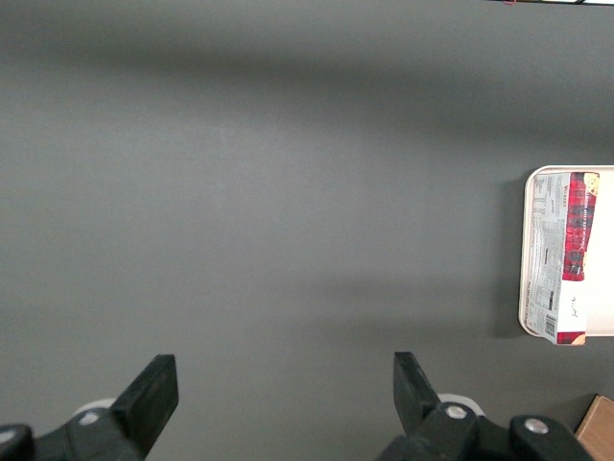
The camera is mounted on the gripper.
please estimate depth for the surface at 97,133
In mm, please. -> roughly 550 mm
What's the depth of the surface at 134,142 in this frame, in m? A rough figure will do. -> roughly 0.55 m
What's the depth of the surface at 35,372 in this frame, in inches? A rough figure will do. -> roughly 23 in
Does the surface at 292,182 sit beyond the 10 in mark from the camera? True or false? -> true
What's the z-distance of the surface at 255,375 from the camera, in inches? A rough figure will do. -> roughly 24 in
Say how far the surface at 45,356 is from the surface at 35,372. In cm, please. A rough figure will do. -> roughly 3 cm
